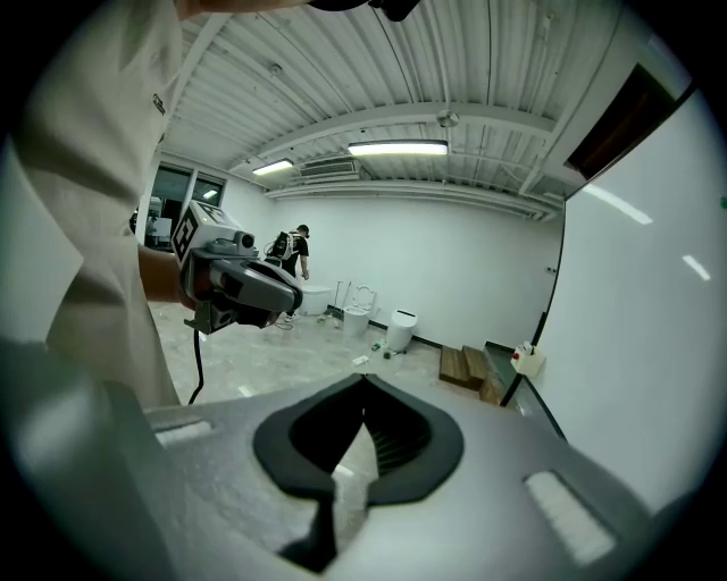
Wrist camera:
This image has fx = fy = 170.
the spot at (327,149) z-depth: 2.30 meters
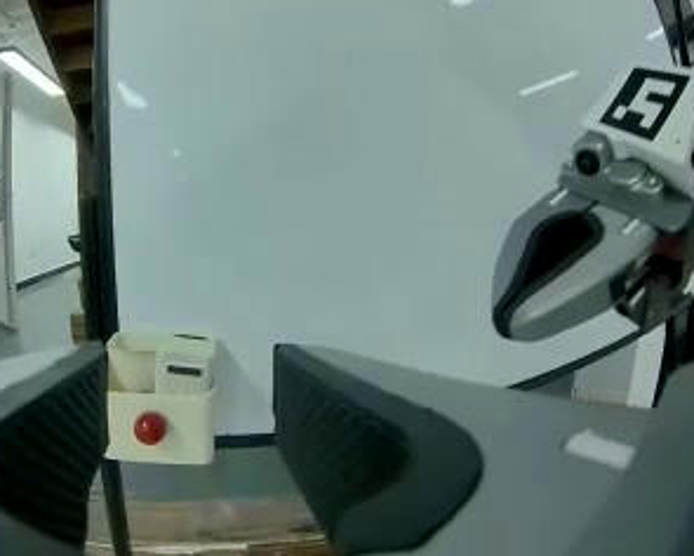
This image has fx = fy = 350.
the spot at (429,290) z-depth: 0.50 meters
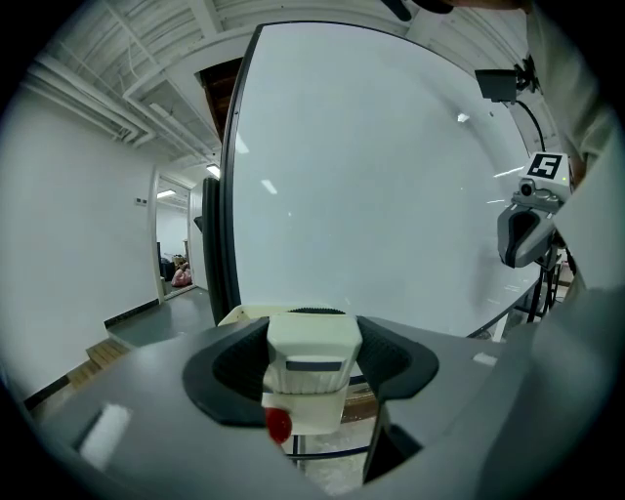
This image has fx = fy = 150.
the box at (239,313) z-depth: 0.17 meters
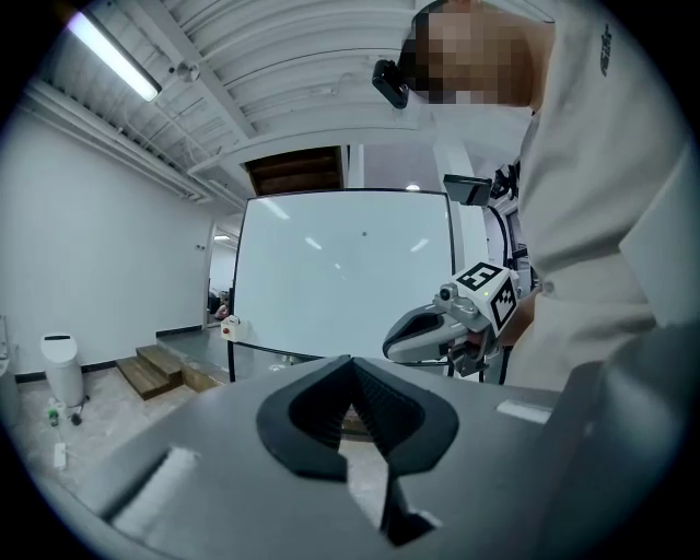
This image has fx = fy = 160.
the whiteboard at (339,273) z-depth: 0.79 meters
